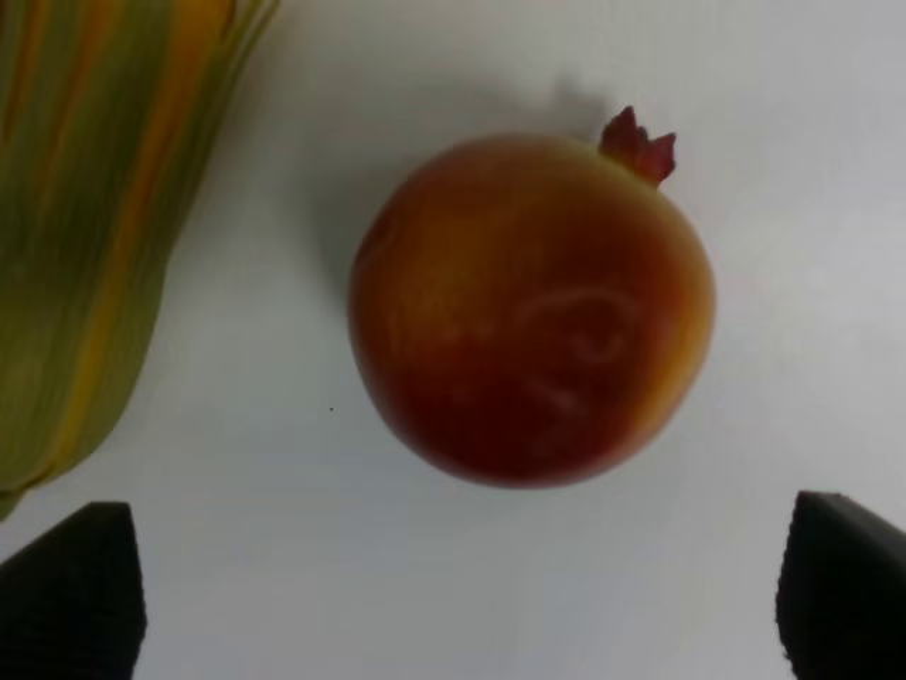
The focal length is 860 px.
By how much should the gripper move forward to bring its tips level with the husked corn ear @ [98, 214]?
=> 3.7 in
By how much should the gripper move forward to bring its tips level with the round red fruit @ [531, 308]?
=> 1.8 in
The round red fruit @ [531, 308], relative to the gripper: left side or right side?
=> Right
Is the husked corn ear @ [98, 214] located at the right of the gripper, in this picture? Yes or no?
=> No
